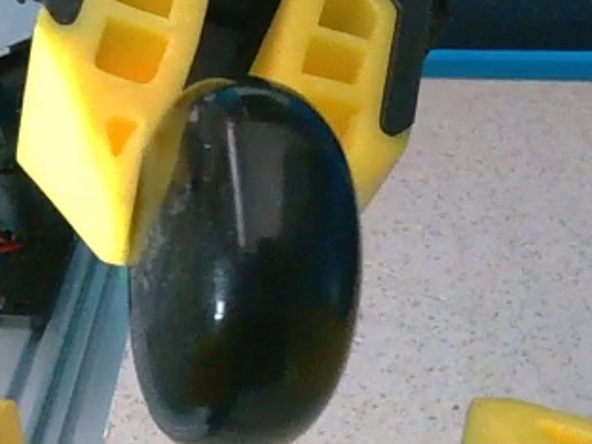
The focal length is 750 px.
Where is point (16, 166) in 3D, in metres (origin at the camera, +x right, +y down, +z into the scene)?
(-0.178, -0.035, 0.457)

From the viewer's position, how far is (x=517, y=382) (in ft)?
1.462

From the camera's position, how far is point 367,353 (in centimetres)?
45.7

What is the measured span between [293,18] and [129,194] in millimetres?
44

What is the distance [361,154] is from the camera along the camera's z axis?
4.84 inches

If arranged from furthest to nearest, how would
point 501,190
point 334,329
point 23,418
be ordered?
point 501,190 > point 23,418 > point 334,329

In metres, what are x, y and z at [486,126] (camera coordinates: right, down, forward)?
(0.166, -0.085, 0.662)

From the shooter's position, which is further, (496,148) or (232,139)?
(496,148)

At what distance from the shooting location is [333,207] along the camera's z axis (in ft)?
0.294

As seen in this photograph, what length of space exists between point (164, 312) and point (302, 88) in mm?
51

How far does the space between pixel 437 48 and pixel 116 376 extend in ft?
1.712

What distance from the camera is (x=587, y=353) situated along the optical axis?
463 mm

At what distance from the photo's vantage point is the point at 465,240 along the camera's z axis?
0.541m

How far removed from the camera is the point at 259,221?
0.085 metres

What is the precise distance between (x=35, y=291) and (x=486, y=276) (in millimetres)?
297

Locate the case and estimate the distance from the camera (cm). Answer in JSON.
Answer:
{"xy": [247, 270], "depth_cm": 8.3}

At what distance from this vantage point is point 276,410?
82mm

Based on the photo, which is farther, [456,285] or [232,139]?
[456,285]
